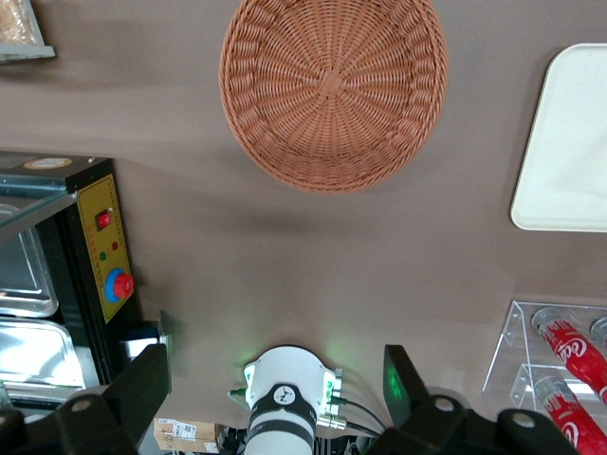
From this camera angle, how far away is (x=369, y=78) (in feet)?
1.66

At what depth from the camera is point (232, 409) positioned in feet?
2.73

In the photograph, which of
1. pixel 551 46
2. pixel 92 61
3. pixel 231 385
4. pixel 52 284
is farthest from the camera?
pixel 231 385

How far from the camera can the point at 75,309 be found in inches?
22.71

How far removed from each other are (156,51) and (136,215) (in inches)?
10.64

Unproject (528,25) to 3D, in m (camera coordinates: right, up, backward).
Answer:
(0.290, 0.270, -0.477)

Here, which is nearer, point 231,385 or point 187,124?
point 187,124

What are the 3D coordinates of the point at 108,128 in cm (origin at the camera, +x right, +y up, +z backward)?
(-31.2, 16.4, -57.7)

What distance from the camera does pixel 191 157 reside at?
0.59 m

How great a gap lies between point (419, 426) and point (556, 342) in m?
0.64

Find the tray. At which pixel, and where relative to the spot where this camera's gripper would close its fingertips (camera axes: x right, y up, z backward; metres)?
[573, 142], offset (0.401, 0.183, -0.369)

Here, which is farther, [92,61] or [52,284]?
[52,284]

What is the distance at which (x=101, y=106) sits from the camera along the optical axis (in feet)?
1.85

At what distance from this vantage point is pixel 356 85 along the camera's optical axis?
510 mm

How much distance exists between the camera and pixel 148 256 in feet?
2.21

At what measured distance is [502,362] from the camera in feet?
2.35

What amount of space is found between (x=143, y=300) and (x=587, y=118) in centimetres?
80.1

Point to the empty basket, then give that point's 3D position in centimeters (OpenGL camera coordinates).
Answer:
[332,89], at (3.7, 20.1, -51.6)

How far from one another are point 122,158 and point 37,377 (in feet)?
1.46
